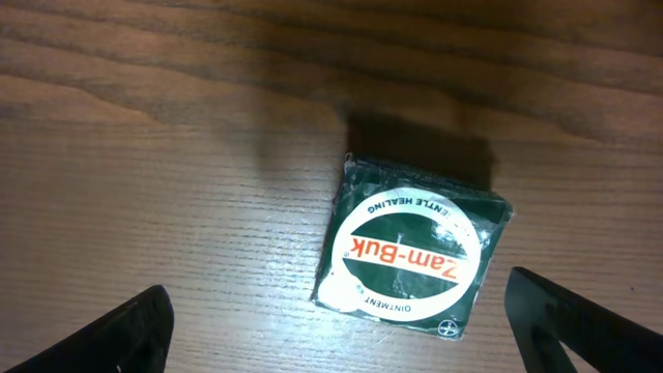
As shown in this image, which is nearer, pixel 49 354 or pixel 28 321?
pixel 49 354

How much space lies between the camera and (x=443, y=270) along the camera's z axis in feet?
0.413

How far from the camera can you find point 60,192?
0.157 meters

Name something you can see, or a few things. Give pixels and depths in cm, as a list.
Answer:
- Zam-Buk packet (415, 254): 12.5 cm

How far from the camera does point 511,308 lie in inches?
3.67

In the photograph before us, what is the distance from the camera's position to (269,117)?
0.143m

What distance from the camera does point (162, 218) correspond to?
0.156 m

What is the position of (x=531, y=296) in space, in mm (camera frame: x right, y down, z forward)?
(51, 28, 83)

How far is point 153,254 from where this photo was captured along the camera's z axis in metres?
0.161

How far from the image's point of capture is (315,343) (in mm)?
166

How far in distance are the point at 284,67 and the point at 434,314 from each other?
4.54 inches

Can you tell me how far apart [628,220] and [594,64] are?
0.068 meters

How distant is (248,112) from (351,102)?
0.044m

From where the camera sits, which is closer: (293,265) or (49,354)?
(49,354)

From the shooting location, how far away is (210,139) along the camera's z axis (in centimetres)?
14.6

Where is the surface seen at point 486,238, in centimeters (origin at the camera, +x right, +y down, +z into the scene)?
(5.7, 2.0, 12.2)

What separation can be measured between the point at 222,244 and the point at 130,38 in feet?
0.316

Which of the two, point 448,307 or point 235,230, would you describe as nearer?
point 448,307
